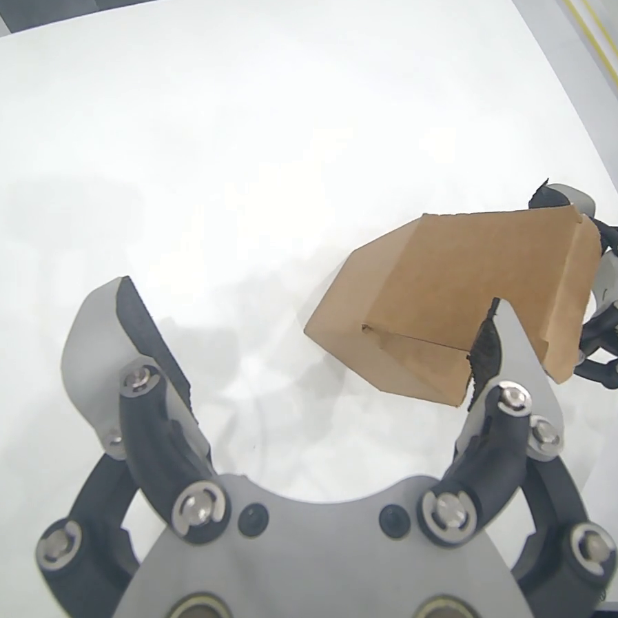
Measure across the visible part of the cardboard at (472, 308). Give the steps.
Physical size ≈ 15.5 cm
Edge pixels: (311, 318), (588, 301)
Size in the image = √((588 − 311)² + (318 − 301)²) = 278 px
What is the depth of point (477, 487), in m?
0.063
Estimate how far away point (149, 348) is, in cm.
8.3
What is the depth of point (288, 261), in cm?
23.8
